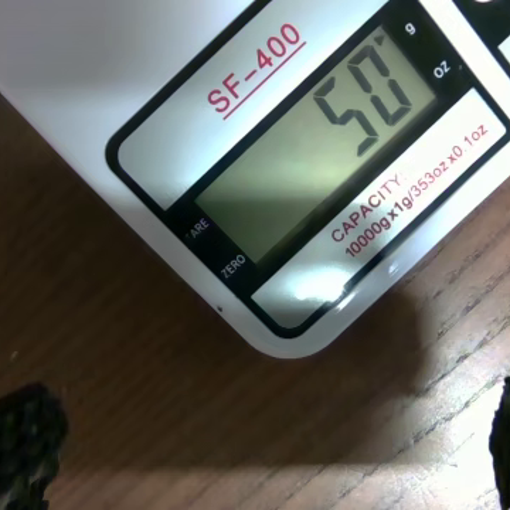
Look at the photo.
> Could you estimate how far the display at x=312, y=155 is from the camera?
9.5 cm
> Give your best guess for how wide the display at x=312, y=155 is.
2.0 cm
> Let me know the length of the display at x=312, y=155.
5.2 cm
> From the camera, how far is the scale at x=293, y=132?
9.4 cm
